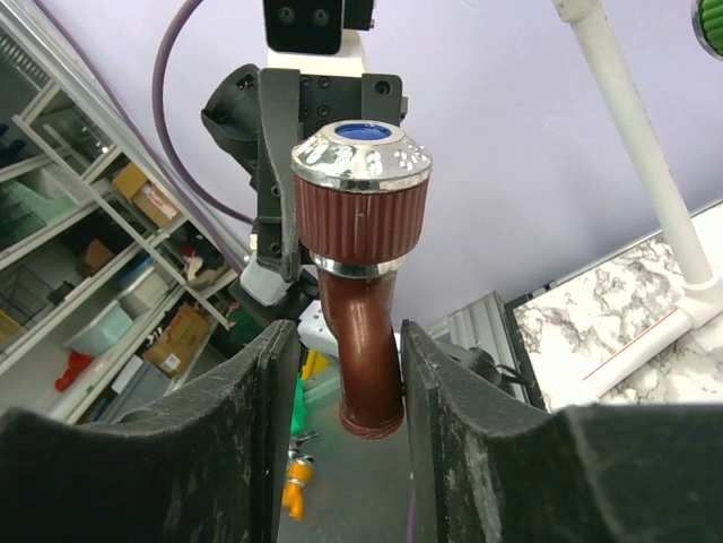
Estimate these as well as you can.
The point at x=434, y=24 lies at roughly 22 in from the camera.
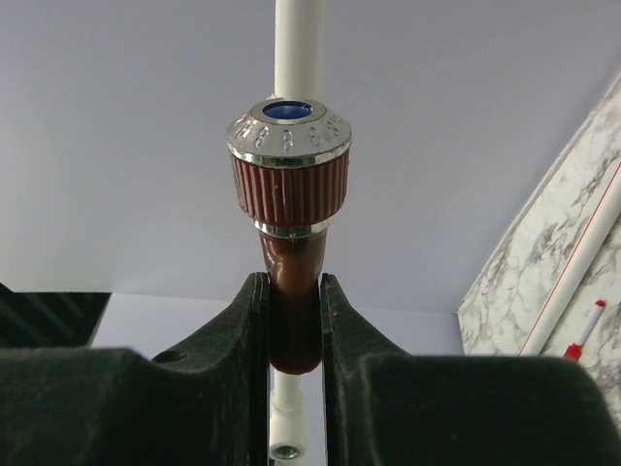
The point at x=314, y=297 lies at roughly 5 in from the camera.
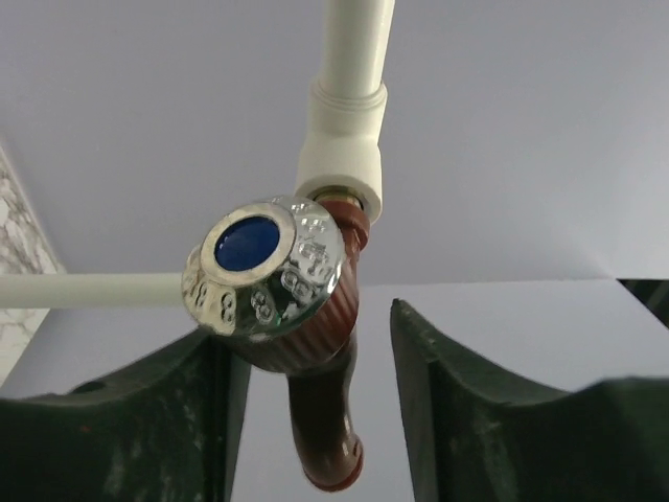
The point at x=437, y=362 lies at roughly 3 in from the camera.
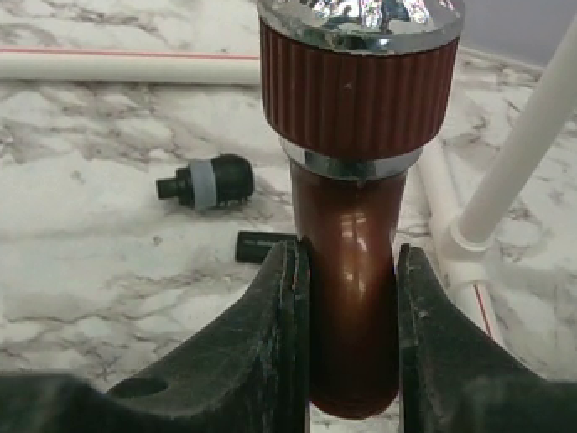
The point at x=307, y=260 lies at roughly 5 in from the camera.
